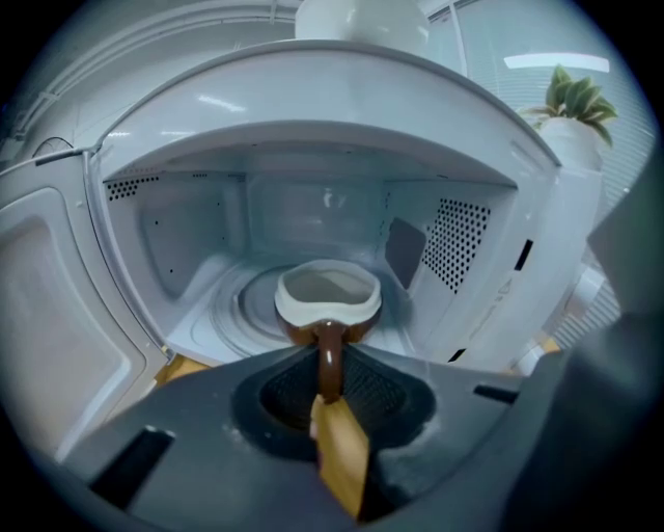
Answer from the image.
What depth does the camera see the brown cup seen at (326, 295) at? [centimetres] Number only. Answer: 14.9
Find the depth of the point at (335, 398). [centimetres] Number only. Answer: 8.9
I want to know how far the point at (358, 308) is from the brown cup seen at (326, 295). [centimetres] Number only. Answer: 4.1
As seen in the photo, which lies farther from the camera: the point at (451, 271) or the point at (234, 244)? Answer: point at (234, 244)
what is distance of the point at (358, 308) to the camera
[centimetres] Number only. Answer: 11.7
Could you check if the point at (309, 186) is closer to the camera than 40 centimeters? Yes or no? Answer: yes
What's the depth of the point at (263, 214) in this frame? [centimetres] Number only. Answer: 31.0
